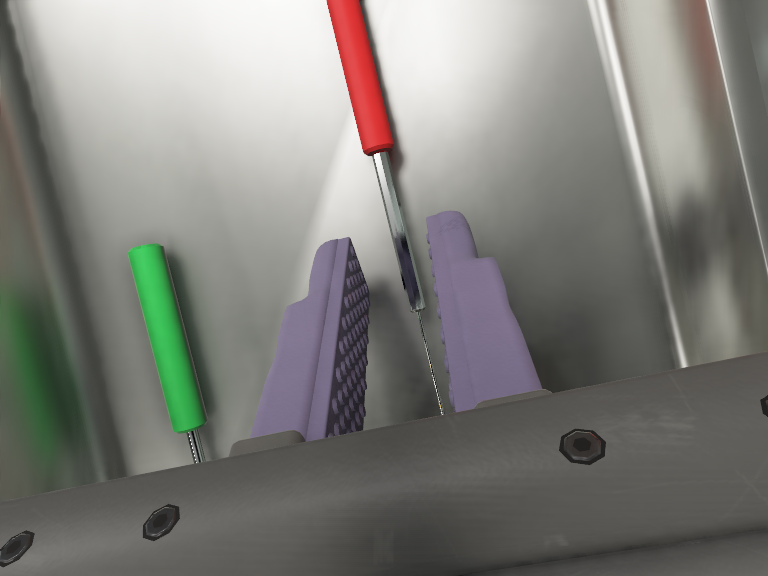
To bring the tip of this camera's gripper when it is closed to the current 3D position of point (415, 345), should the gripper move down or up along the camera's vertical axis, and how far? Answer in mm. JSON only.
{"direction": "down", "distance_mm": 28}

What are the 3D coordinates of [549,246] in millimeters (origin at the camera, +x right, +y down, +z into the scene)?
(51, -13, 164)

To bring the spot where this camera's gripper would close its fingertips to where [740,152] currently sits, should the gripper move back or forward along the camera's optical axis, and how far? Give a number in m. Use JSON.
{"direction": "back", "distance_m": 0.038}

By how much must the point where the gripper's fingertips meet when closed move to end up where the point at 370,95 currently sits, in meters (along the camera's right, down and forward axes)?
(-0.008, -0.047, 0.004)

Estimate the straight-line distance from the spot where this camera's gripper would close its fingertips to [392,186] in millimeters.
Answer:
22

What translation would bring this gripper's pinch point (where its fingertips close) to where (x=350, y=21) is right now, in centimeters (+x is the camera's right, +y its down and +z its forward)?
(-1.3, -6.9, 0.3)

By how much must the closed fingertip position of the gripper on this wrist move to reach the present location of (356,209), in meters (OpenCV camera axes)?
(-0.012, -0.016, 0.016)

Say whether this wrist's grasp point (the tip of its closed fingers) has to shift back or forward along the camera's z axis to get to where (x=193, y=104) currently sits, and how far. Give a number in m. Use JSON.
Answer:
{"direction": "forward", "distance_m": 0.019}

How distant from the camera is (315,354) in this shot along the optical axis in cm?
10.6

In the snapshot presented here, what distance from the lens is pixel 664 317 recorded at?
16.1 cm

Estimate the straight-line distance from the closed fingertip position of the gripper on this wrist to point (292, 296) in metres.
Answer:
0.04

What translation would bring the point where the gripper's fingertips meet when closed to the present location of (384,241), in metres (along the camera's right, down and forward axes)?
(-0.003, -0.005, 0.016)

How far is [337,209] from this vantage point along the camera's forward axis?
0.555ft

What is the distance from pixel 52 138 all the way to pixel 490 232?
0.15 m

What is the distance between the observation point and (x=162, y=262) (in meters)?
0.17

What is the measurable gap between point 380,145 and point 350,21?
0.122 feet

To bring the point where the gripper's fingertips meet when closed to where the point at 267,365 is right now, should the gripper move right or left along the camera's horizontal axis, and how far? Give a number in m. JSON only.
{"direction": "left", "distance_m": 0.042}

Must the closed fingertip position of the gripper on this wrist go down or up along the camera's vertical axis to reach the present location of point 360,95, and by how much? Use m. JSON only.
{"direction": "up", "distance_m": 0.048}

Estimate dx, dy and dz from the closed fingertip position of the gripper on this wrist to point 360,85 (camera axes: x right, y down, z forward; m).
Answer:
(-0.011, -0.050, 0.003)
